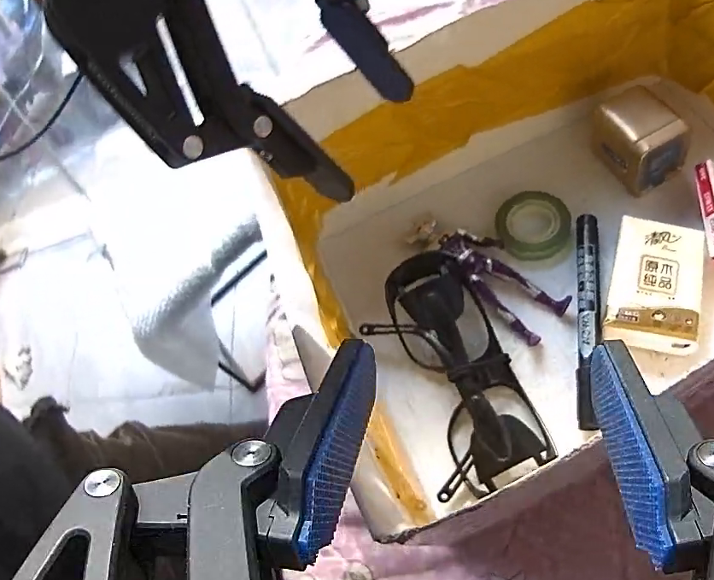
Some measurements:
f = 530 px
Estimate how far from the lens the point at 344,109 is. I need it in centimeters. 29.7 centimeters
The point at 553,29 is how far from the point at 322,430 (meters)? 0.309 meters
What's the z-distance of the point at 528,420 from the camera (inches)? 11.1 inches
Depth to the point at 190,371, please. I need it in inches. 39.0 inches
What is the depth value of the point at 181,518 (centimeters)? 8.0 centimeters
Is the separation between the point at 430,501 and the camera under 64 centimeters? yes
